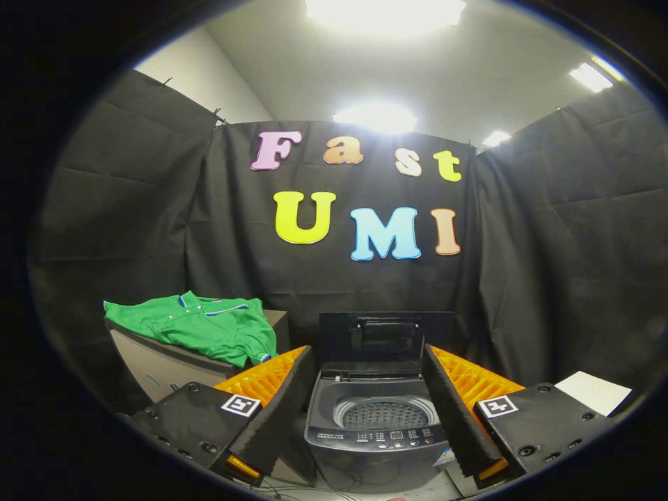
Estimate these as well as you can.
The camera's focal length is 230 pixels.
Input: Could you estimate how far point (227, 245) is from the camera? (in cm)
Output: 108.7
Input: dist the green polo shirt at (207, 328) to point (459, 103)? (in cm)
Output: 330.5
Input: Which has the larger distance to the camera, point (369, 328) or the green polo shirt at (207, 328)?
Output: point (369, 328)
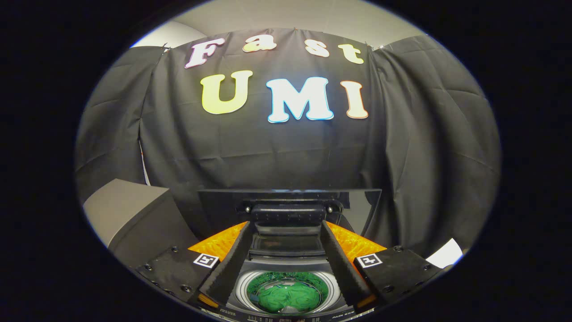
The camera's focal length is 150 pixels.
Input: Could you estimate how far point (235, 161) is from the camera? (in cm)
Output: 78.3
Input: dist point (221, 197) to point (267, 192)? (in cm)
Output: 8.7
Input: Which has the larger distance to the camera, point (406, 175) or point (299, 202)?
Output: point (406, 175)
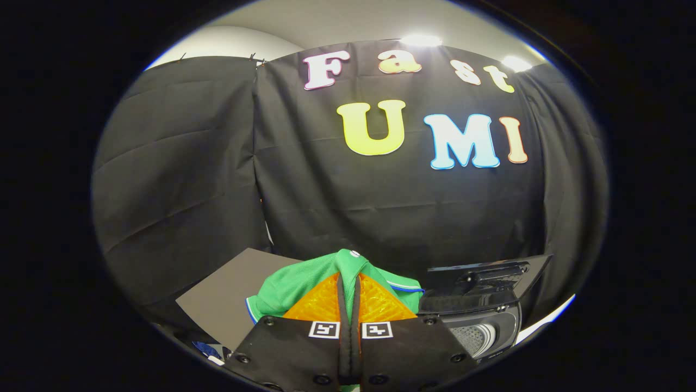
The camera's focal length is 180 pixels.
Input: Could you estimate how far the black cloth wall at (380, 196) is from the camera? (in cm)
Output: 84.9
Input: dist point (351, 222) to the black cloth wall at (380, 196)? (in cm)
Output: 21.7
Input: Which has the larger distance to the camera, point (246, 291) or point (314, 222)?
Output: point (314, 222)
